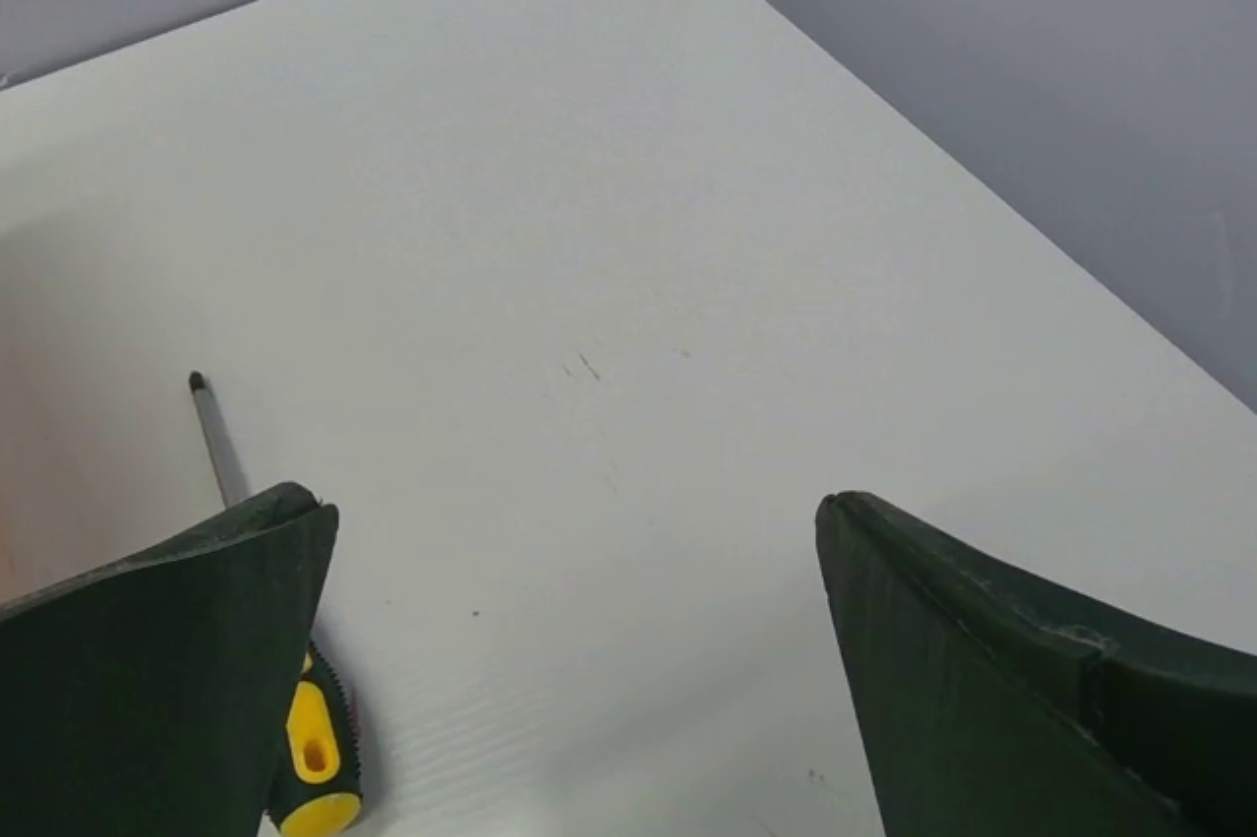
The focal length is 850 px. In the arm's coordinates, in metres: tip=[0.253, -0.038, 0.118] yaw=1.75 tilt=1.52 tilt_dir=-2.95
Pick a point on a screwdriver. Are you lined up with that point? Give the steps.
Screwdriver: at (312, 808)
Spot straight below the gripper: (643, 718)
Gap right in the image ≈ -0.084 m
Gap up in the image ≈ -0.026 m
Image right, in the arm's axes = (cos(yaw), sin(yaw)) = (cos(1.75), sin(1.75)) = (-0.178, 0.984)
Image up, in the arm's axes = (-sin(yaw), cos(yaw)) = (-0.984, -0.178)
Move = gap right × image right + gap up × image up = -0.084 × (-0.178, 0.984) + (-0.026) × (-0.984, -0.178) = (0.041, -0.078) m
Goal = tip + move = (0.253, -0.038) + (0.041, -0.078) = (0.294, -0.116) m
Distance to move = √(0.041² + (-0.078)²) = 0.088 m
Lined up (within 0.02 m)? 0.088 ≥ 0.02, so no
